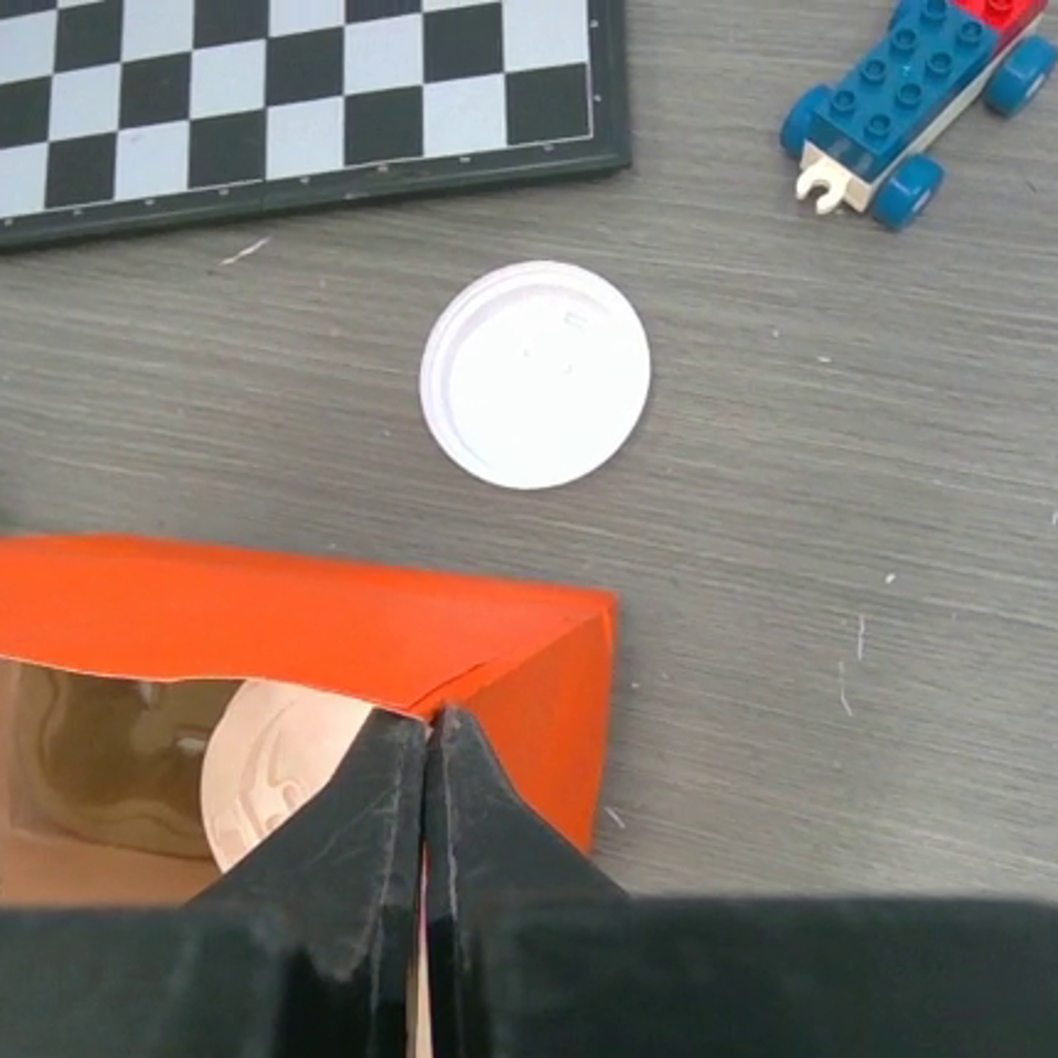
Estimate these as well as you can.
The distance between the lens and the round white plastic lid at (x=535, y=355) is 43.4 cm.
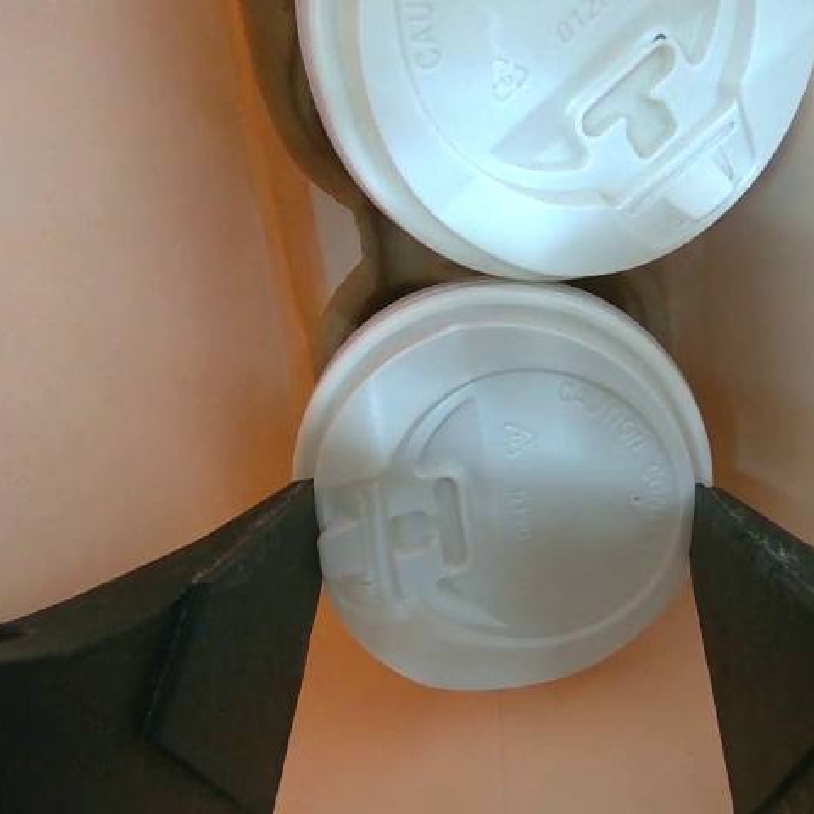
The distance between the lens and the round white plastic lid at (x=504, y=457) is 14.2 cm.
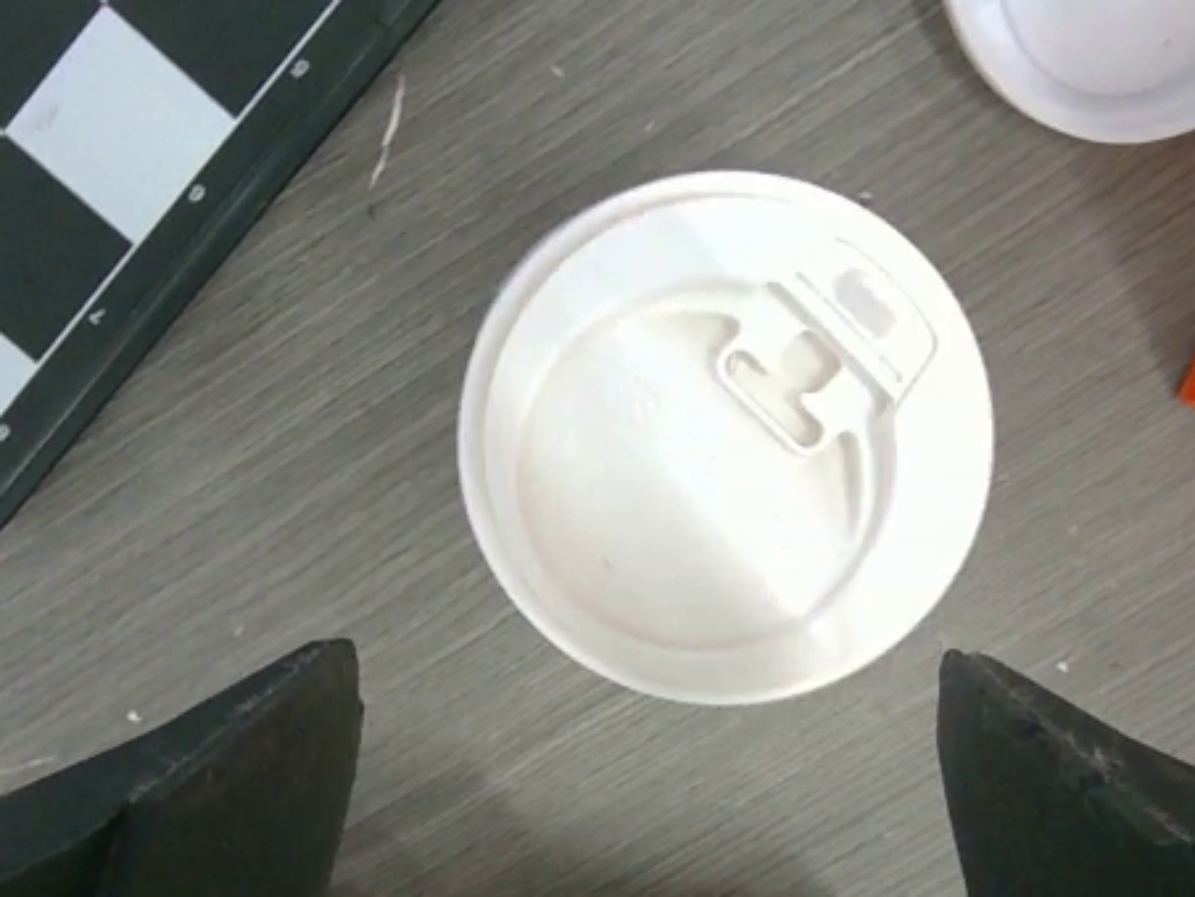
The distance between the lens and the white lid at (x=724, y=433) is 18.6 cm.
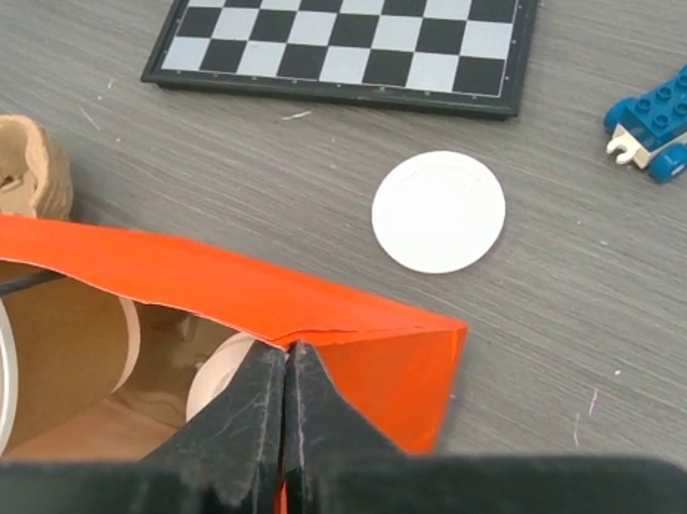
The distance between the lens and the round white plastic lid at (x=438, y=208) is 46.0 cm.
